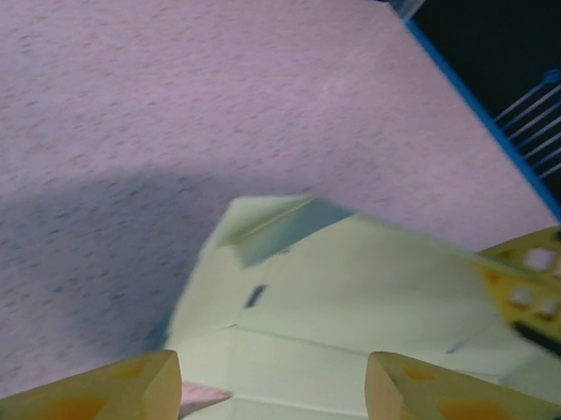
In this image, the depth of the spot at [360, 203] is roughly 37.4 cm.
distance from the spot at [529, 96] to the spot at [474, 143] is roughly 14.6 cm
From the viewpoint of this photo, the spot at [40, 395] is 6.7 cm away.
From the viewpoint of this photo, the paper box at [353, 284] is 23.1 cm away.
